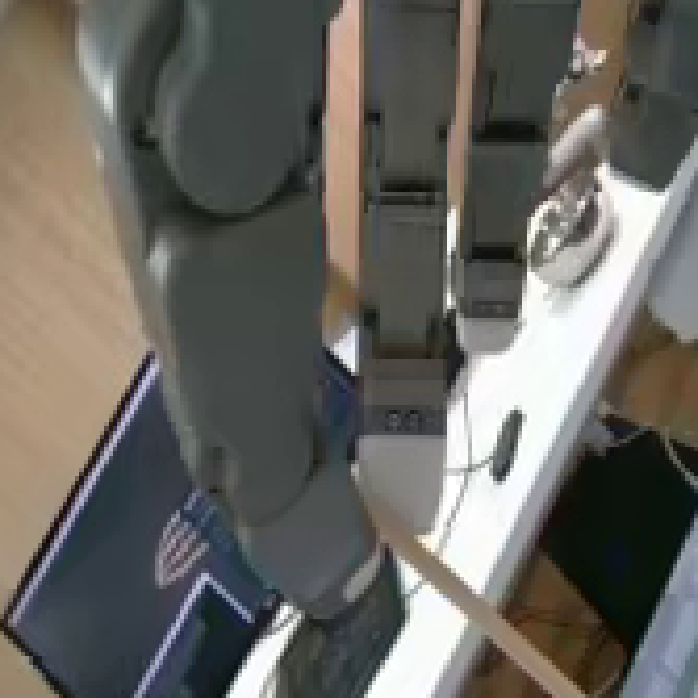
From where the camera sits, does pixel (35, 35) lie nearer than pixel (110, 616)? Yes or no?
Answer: no
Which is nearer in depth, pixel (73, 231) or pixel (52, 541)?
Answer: pixel (52, 541)
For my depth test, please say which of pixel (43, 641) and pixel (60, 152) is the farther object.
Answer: pixel (60, 152)
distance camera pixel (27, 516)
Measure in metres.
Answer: 2.42 meters
